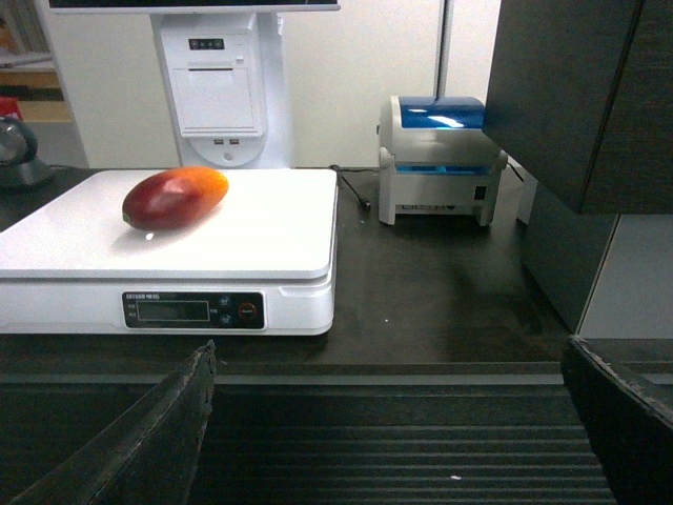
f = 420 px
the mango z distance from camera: 17 inches
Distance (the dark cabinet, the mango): 14 inches
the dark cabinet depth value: 13 inches
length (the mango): 4 inches
